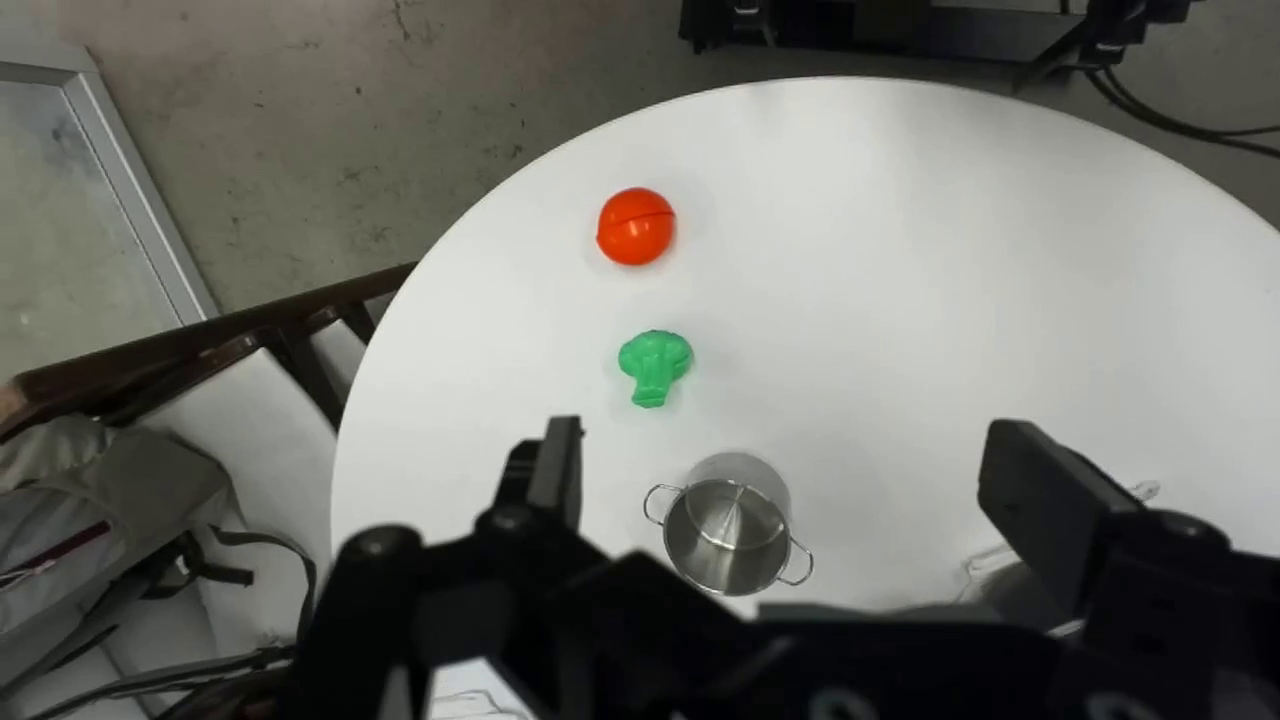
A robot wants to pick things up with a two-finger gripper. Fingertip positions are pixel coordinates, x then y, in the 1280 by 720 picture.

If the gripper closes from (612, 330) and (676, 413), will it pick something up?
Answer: Yes

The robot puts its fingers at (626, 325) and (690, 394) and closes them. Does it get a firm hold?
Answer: Yes

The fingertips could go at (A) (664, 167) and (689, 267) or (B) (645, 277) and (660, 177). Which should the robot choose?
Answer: B

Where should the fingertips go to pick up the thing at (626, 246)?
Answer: [[629, 176], [652, 275]]

